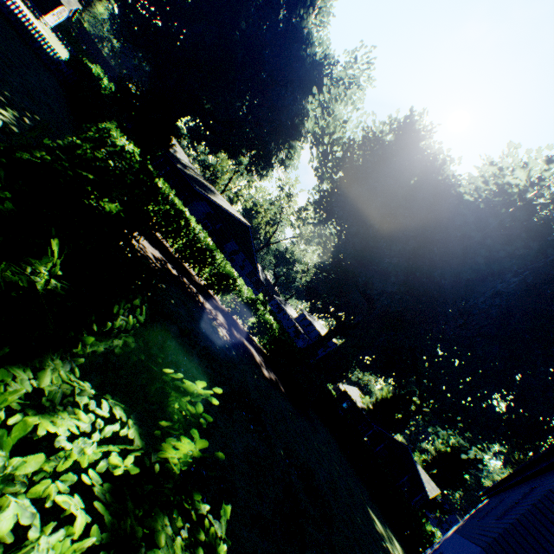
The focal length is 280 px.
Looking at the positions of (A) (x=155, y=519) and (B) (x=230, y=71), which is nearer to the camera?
(A) (x=155, y=519)

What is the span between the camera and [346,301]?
47406 millimetres

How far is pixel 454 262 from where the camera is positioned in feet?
54.9

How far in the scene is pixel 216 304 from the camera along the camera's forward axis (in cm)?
1839

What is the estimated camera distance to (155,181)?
1398cm

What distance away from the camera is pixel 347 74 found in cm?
2789

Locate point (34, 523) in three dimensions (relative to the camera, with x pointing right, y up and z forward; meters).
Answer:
(-0.65, -0.66, 0.74)

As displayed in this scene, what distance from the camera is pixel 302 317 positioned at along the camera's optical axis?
74.6m

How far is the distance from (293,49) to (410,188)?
19637 millimetres

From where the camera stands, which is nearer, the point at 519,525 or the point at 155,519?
the point at 155,519

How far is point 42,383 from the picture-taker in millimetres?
1121

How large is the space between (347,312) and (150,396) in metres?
52.1

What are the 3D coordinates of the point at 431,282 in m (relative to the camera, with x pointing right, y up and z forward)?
(9.54, -0.35, 17.11)

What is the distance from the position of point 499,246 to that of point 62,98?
27.2 meters

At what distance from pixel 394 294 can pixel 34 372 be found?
18.7m

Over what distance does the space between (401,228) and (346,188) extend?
5053mm

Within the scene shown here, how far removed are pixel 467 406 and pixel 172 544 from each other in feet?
71.4

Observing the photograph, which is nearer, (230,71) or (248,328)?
(248,328)

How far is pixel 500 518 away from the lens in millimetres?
8250

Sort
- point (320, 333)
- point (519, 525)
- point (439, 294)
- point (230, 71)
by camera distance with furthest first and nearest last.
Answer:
point (320, 333) → point (230, 71) → point (439, 294) → point (519, 525)

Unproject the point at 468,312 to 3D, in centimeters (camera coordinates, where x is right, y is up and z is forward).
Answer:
(1216, -228, 1756)

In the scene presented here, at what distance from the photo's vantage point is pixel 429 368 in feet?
78.4

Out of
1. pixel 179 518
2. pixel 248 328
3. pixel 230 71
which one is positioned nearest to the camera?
pixel 179 518
